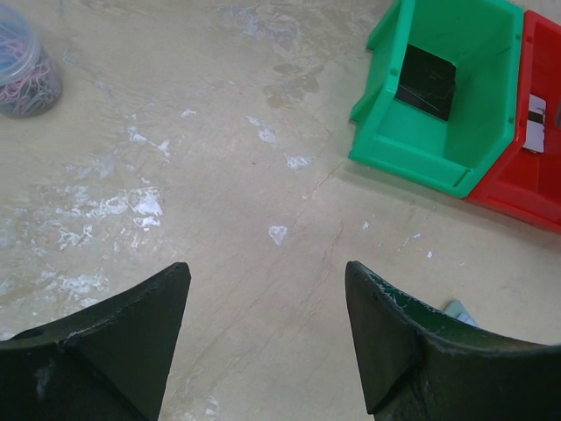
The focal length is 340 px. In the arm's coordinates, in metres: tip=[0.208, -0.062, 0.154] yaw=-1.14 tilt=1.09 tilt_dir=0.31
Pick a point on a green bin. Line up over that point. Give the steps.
Green bin: at (435, 30)
Where the gripper would land: (233, 284)
Gap right in the picture ≈ 0.193 m
Gap up in the picture ≈ 0.255 m
Picture right, in the arm's axes = (cos(yaw), sin(yaw)) = (cos(-1.14), sin(-1.14)) = (0.418, -0.909)
Picture up, in the arm's axes = (-sin(yaw), cos(yaw)) = (0.909, 0.418)
Move = gap right × picture right + gap up × picture up = 0.193 × (0.418, -0.909) + 0.255 × (0.909, 0.418) = (0.312, -0.069) m
Target = tip + move = (0.208, -0.062) + (0.312, -0.069) = (0.520, -0.131) m
Distance to move = √(0.312² + (-0.069)²) = 0.320 m
Lined up already (within 0.02 m)? 0.320 ≥ 0.02, so no
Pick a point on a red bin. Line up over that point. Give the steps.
Red bin: at (524, 177)
Where the gripper would land: (233, 284)
Gap right in the picture ≈ 0.314 m
Gap up in the picture ≈ 0.115 m
Picture right, in the arm's axes = (cos(yaw), sin(yaw)) = (cos(-1.14), sin(-1.14)) = (0.418, -0.909)
Picture up, in the arm's axes = (-sin(yaw), cos(yaw)) = (0.909, 0.418)
Move = gap right × picture right + gap up × picture up = 0.314 × (0.418, -0.909) + 0.115 × (0.909, 0.418) = (0.236, -0.237) m
Target = tip + move = (0.208, -0.062) + (0.236, -0.237) = (0.444, -0.299) m
Distance to move = √(0.236² + (-0.237)²) = 0.334 m
Lined up already (within 0.02 m)? 0.334 ≥ 0.02, so no
